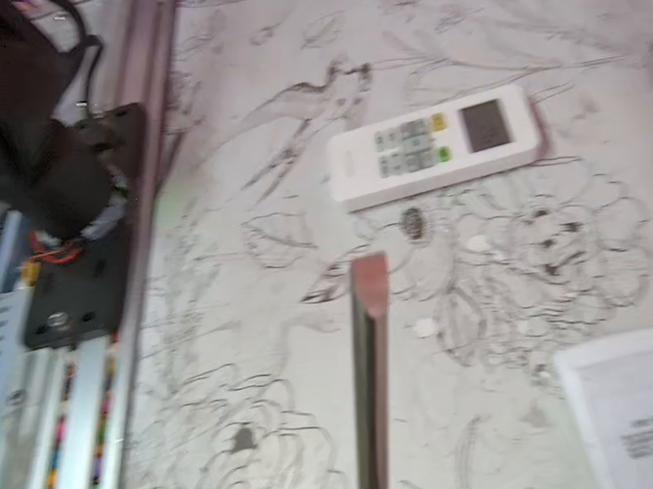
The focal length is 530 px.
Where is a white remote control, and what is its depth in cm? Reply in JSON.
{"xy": [443, 144], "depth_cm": 33.3}
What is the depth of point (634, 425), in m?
0.231
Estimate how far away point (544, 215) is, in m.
0.311
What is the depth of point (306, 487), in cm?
26.9
